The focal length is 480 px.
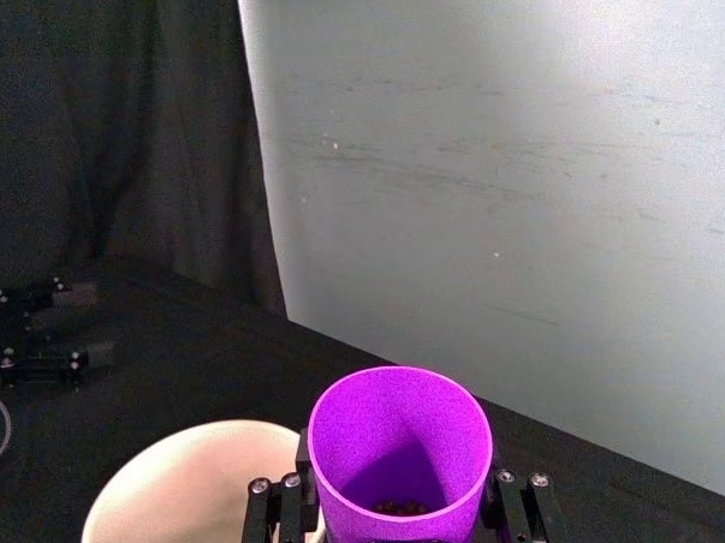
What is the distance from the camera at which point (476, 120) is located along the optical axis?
68.5cm

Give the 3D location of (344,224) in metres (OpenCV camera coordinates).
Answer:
(-0.034, -0.090, 0.898)

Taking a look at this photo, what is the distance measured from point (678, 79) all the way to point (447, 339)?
50.0 centimetres

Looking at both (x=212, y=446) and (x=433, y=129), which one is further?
(x=433, y=129)

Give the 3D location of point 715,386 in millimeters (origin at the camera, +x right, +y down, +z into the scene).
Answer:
(454, 148, 603)

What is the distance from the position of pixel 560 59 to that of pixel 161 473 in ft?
2.05

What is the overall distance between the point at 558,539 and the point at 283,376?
1.344 feet

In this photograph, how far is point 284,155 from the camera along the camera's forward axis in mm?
940

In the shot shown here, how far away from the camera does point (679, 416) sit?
0.64 m

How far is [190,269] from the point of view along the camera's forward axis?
3.101ft

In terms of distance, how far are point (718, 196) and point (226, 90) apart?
0.76 metres

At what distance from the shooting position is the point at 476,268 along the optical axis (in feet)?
2.49

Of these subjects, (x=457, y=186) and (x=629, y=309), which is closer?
(x=629, y=309)

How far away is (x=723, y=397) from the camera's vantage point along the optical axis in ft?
1.98

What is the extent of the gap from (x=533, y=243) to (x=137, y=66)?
71.6 cm

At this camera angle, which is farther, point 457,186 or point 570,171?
point 457,186

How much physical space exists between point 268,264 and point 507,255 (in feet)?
1.47

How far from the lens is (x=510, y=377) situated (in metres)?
0.78

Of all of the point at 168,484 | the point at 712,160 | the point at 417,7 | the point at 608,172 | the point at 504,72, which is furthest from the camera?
the point at 417,7

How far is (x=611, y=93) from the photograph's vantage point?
57.4cm

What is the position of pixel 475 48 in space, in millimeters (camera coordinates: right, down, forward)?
(158, -312, 656)

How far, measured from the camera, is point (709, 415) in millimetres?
619

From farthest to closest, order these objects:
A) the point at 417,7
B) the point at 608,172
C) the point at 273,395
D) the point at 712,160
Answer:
the point at 417,7, the point at 608,172, the point at 712,160, the point at 273,395
